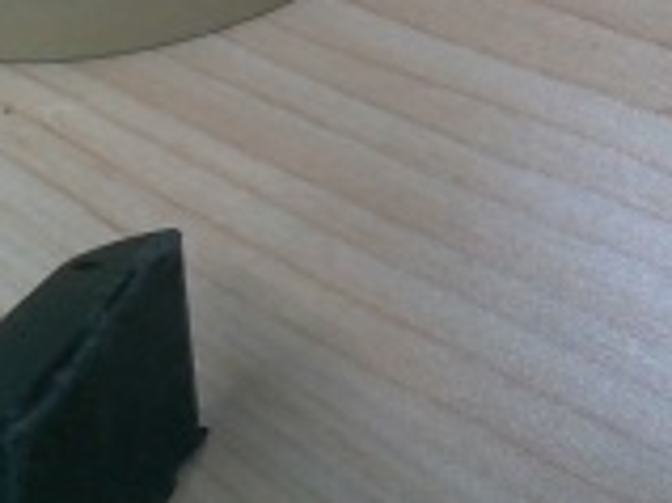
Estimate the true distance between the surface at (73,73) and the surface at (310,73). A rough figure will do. 3 cm
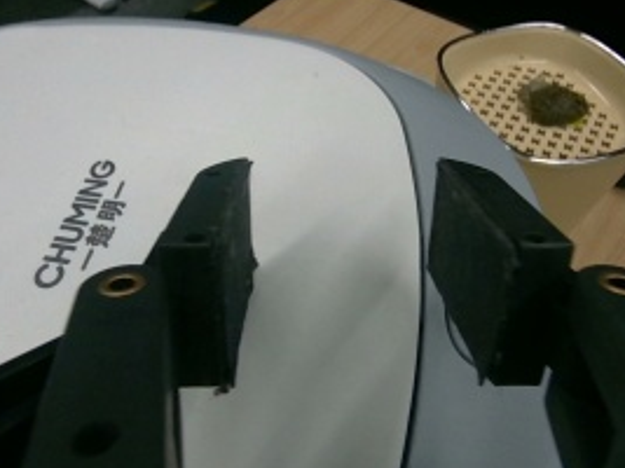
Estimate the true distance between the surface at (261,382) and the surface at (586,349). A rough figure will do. 6 cm
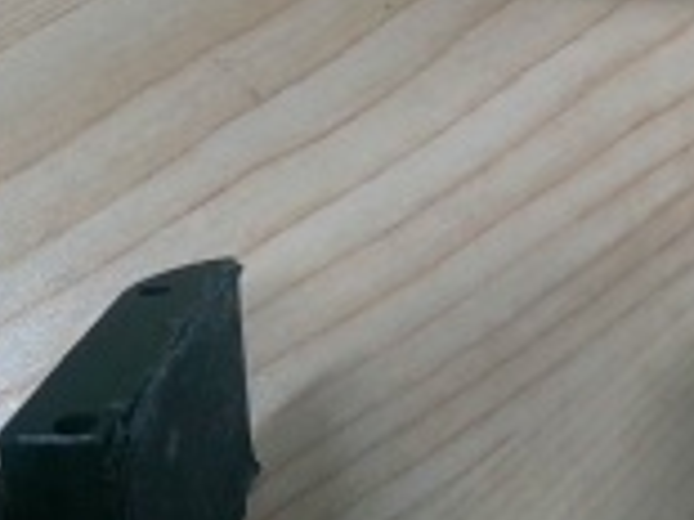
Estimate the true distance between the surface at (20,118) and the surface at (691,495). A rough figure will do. 10 cm
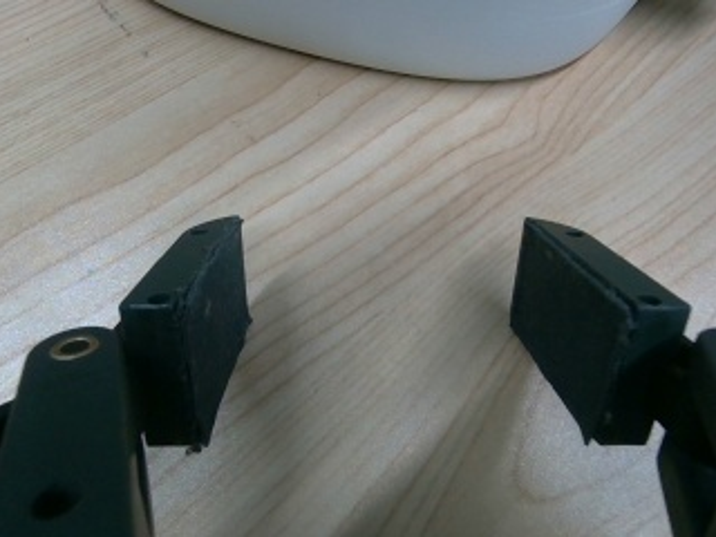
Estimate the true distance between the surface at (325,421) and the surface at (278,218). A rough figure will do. 5 cm
